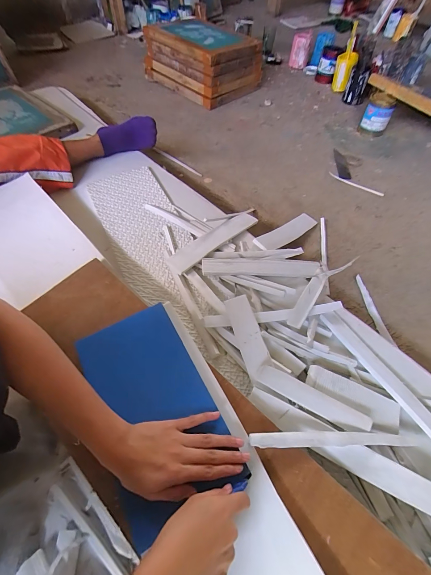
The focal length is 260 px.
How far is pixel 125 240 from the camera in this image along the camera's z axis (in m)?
0.660

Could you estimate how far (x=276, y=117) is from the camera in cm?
124.0

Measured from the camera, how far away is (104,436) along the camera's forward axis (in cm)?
31.4

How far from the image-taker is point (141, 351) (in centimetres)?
42.0

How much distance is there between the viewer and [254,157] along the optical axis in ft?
3.348

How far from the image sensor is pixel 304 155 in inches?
41.43

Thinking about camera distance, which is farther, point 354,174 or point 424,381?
point 354,174

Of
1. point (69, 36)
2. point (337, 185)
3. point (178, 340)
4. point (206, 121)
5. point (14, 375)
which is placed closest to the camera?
point (14, 375)

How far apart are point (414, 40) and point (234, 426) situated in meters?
2.871

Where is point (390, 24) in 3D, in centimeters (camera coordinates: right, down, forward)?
(128.8, -193.2, 189.7)

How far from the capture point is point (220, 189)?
0.922 meters

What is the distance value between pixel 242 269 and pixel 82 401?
392mm

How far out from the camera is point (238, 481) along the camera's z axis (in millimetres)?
326

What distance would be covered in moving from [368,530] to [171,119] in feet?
4.757

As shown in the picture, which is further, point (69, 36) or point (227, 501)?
point (69, 36)

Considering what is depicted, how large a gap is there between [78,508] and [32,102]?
1.308 meters

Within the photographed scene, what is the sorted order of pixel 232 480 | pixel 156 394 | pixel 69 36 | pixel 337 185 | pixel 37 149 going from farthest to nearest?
pixel 69 36
pixel 337 185
pixel 37 149
pixel 156 394
pixel 232 480

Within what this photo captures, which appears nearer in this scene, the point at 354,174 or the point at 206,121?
the point at 354,174

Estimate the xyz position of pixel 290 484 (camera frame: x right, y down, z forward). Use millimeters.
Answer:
(100, 260, 348)

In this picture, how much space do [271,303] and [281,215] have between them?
40.0 centimetres

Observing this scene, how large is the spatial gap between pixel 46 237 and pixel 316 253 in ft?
2.324

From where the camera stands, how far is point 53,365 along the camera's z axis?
294mm

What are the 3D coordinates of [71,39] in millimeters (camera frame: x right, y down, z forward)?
(-941, -1627, 1711)
